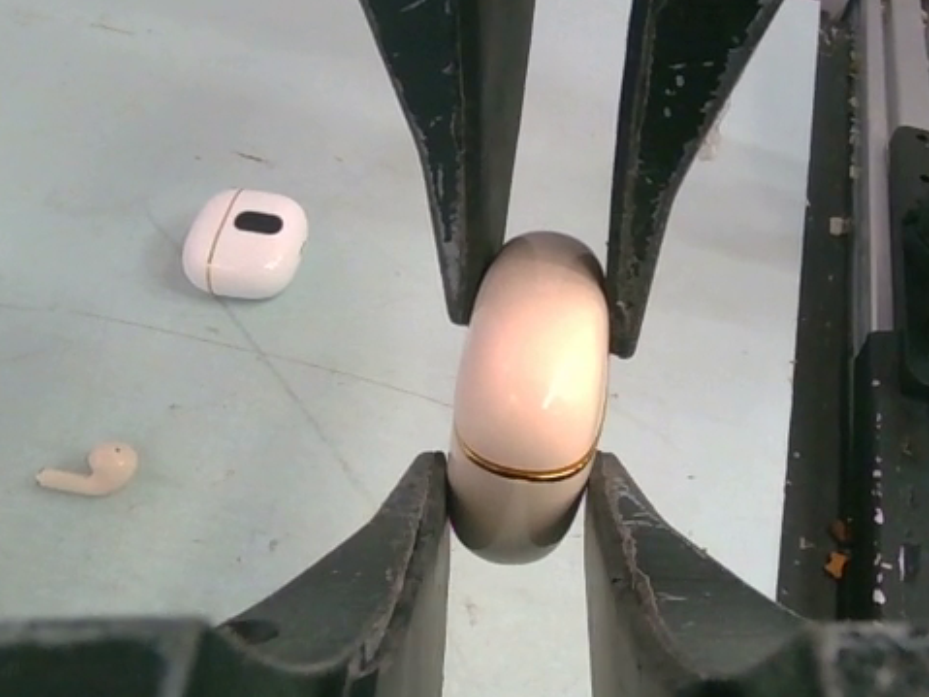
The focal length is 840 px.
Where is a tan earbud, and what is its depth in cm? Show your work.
Location: (113, 463)
Edge pixels: (56, 491), (135, 455)
Size in the image = √((135 − 56)² + (491 − 455)²) = 87 px
Physical size ≈ 2.8 cm
Depth = focal length × physical size / size in the image = 840 × 2.8 / 87 = 27.0 cm
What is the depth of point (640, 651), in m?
0.072
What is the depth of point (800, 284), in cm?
39.6
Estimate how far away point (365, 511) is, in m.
0.287
